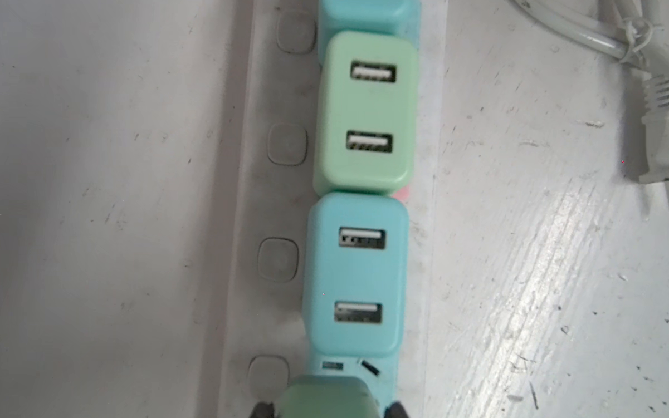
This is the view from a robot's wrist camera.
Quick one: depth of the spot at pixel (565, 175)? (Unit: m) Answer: approx. 0.177m
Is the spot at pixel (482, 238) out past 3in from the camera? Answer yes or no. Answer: yes
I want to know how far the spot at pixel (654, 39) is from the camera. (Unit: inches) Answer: approx. 6.4in
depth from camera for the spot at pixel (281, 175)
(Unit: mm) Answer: approx. 145mm
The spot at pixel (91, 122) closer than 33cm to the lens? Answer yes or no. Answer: yes
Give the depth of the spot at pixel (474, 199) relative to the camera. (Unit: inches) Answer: approx. 6.9in
